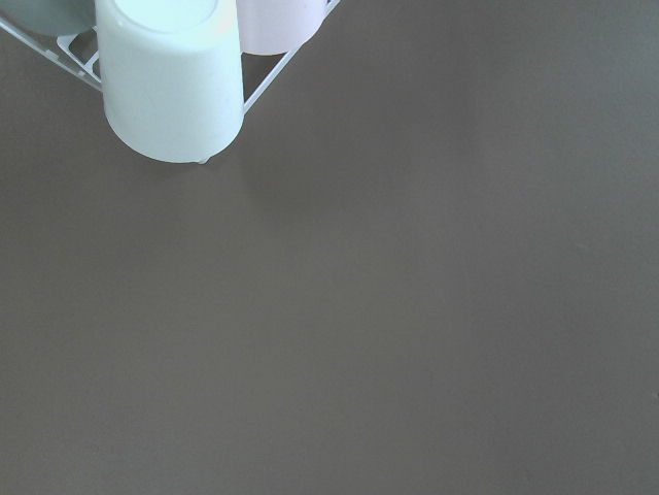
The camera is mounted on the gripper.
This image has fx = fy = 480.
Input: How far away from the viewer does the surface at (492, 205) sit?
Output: about 36.3 cm
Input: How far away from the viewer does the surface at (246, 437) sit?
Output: about 37.2 cm
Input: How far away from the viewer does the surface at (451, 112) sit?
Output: about 35.7 cm
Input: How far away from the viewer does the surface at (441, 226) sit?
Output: about 36.3 cm
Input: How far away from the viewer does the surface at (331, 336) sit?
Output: about 36.8 cm
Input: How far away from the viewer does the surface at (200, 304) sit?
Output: about 36.3 cm
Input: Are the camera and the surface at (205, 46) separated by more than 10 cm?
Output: yes
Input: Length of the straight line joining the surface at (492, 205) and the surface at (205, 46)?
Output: about 24.1 cm
